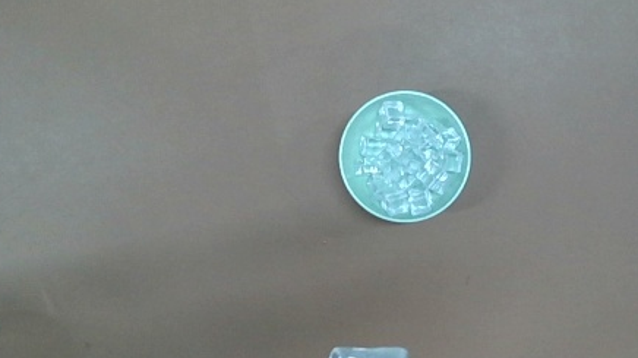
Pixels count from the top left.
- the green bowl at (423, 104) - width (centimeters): 13
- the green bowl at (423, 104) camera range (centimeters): 58
